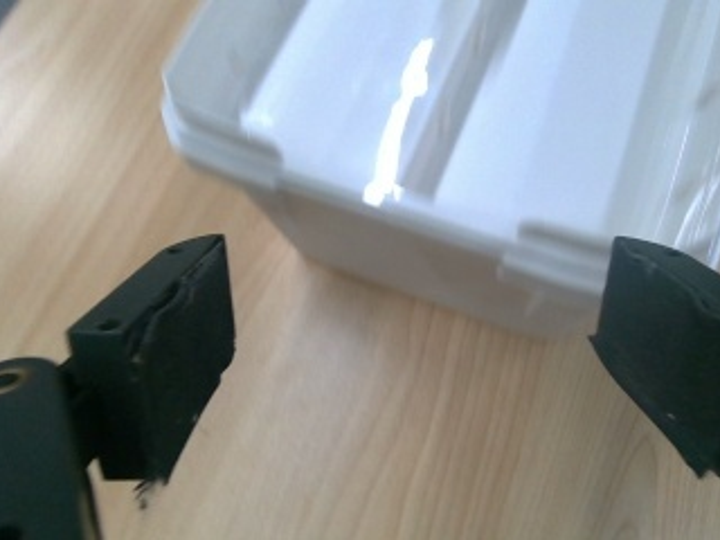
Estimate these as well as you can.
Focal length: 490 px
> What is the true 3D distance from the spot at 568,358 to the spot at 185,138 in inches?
8.1 in.
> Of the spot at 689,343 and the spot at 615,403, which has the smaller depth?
The spot at 689,343.
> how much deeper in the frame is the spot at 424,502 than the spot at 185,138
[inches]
2.4 in.
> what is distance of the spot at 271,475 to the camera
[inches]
10.0 in.
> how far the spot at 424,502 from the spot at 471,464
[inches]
1.2 in.
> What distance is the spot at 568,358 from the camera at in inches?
9.7 in.
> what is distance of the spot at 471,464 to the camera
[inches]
9.5 in.
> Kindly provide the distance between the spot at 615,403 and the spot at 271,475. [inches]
7.0 in.
